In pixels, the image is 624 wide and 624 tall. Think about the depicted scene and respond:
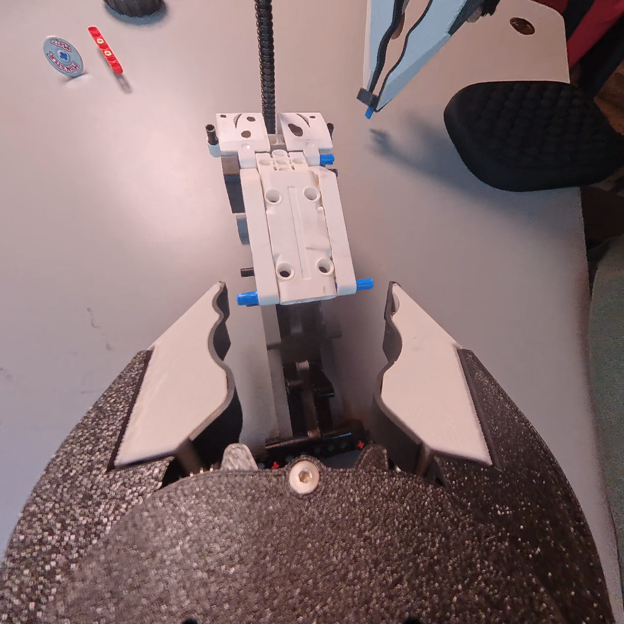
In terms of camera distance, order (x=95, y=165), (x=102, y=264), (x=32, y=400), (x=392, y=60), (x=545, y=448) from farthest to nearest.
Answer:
1. (x=392, y=60)
2. (x=95, y=165)
3. (x=102, y=264)
4. (x=32, y=400)
5. (x=545, y=448)

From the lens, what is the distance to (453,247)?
0.220 meters

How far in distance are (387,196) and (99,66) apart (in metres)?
0.274

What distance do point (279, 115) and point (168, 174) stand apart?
4.54 inches

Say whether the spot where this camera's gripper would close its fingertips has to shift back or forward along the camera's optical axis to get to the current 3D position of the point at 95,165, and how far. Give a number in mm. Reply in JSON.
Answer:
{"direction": "forward", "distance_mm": 44}

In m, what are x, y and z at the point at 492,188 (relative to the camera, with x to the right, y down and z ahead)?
(0.170, -0.117, 0.247)

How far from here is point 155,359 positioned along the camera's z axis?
8.5 cm

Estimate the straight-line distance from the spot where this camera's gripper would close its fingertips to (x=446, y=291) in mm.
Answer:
118

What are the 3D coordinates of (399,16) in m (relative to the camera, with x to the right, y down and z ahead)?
(0.062, -0.208, 0.185)

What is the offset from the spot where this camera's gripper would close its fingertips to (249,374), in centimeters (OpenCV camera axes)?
(-4.0, 5.4, 1.3)

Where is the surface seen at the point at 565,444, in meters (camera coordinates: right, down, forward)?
(0.174, 0.091, 0.180)

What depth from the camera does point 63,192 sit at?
0.611 ft

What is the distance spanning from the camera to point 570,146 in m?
0.250

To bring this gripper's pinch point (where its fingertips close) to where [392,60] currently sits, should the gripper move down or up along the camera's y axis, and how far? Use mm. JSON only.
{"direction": "up", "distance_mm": 262}

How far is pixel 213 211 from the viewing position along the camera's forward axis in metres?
0.199

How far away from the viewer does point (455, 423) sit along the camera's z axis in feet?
0.219

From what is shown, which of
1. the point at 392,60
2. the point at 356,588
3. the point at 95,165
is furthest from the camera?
the point at 392,60

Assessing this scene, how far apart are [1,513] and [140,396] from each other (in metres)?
0.141

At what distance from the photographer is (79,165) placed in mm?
195

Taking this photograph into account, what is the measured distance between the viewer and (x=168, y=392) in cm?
7.4

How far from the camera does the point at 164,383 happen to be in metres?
0.077

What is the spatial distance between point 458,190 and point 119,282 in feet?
0.938

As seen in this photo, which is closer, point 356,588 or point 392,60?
point 356,588

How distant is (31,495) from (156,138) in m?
0.244

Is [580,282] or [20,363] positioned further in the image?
[580,282]

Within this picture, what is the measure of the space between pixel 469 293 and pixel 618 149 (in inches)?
9.39

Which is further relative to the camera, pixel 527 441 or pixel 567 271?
pixel 567 271
